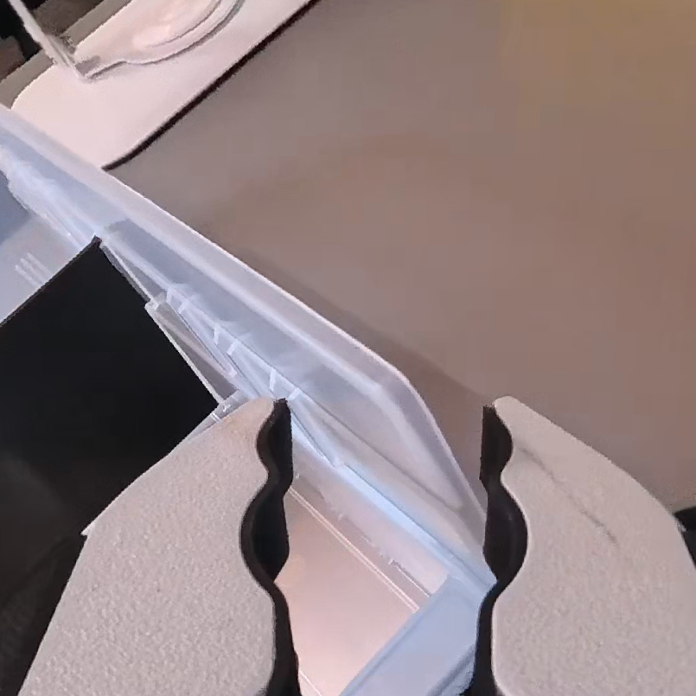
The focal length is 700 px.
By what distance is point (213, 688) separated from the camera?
68mm

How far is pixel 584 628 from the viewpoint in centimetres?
7.3

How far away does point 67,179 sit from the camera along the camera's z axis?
202mm

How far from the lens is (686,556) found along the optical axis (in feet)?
0.27

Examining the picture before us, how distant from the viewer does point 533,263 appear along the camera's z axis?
24.0 centimetres

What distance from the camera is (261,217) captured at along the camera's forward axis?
32.0cm

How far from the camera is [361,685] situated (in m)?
0.13
